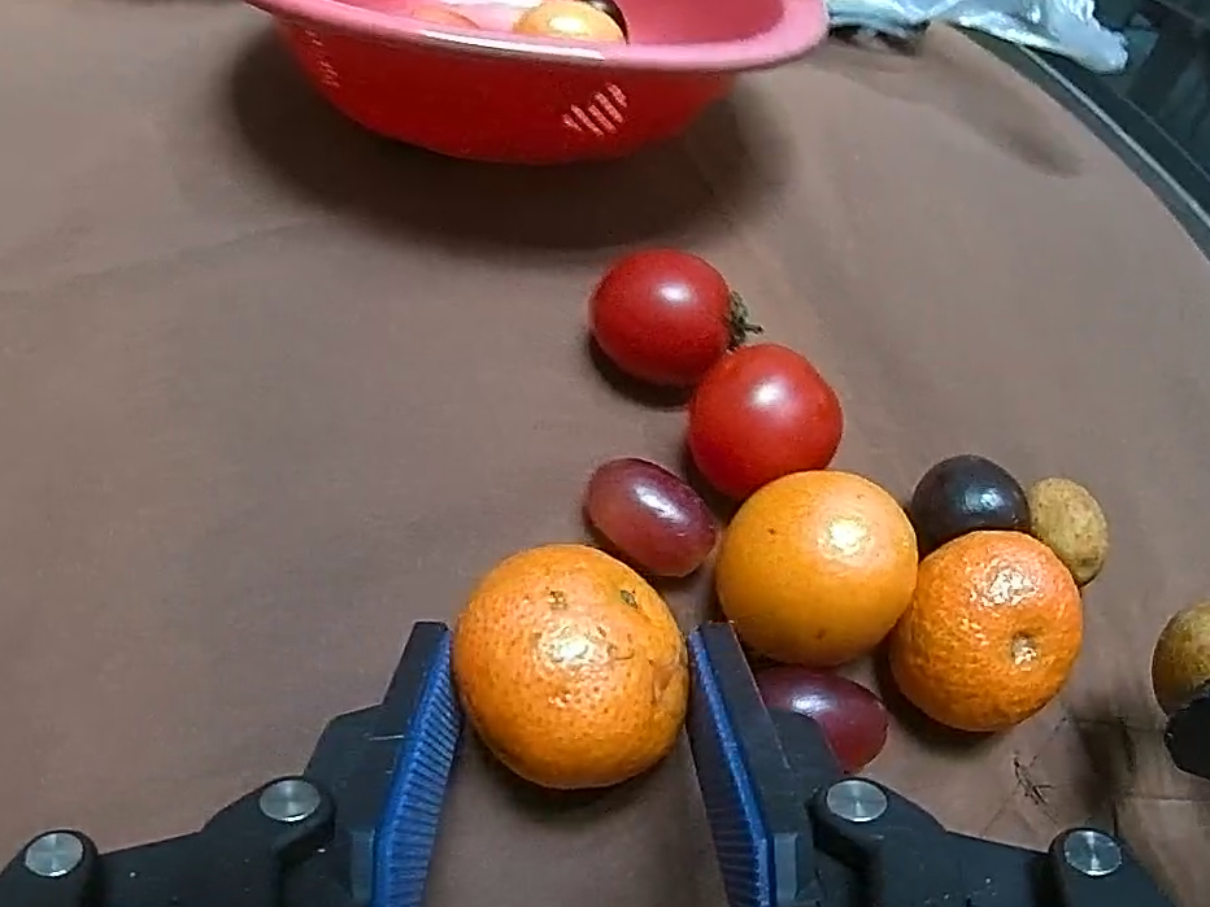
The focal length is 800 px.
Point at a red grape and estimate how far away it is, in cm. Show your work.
Pixel: (648, 511)
Opposite edges: (599, 465), (698, 564)
Size in the image = √((698 - 599)² + (564 - 465)²) = 140 px
Actual size ≈ 3.0 cm
Depth = focal length · actual size / size in the image = 800 · 3.0 / 140 = 17.1 cm
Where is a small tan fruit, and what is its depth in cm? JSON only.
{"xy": [1066, 518], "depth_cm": 17.9}
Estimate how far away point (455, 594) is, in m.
0.17
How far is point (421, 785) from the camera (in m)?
0.09
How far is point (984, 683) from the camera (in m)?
0.14
